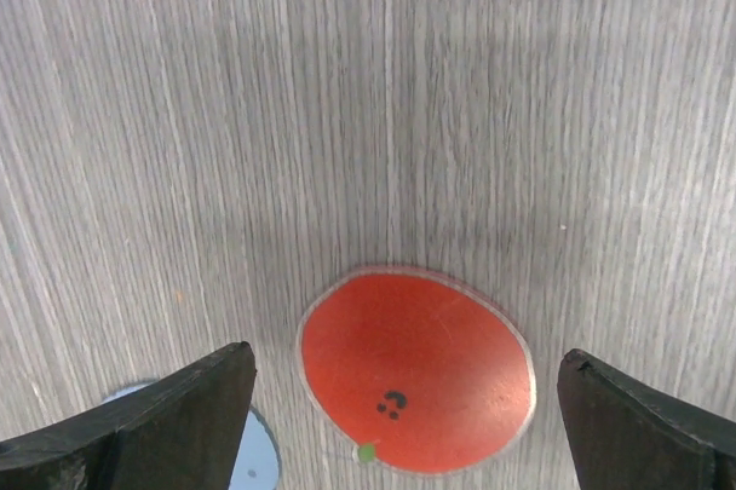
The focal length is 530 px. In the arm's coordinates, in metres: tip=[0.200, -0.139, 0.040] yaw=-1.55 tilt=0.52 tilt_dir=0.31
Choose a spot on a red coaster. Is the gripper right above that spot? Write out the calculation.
Red coaster: pixel (418, 369)
Spot straight below the gripper: (419, 316)
Offset right in the picture ≈ 0.000 m
Offset up in the picture ≈ -0.021 m
Picture right, in the arm's axes = (cos(yaw), sin(yaw)) = (cos(-1.55), sin(-1.55)) = (0.021, -1.000)
Picture up, in the arm's axes = (-sin(yaw), cos(yaw)) = (1.000, 0.021)
Move = offset right · picture right + offset up · picture up = 0.000 · (0.021, -1.000) + (-0.021) · (1.000, 0.021) = (-0.021, 0.000) m
Target = tip + move = (0.200, -0.139) + (-0.021, 0.000) = (0.179, -0.139) m
Length of the move = √((-0.021)² + 0.000²) = 0.021 m
Lined up (within 0.02 m)? 0.021 ≥ 0.02, so no
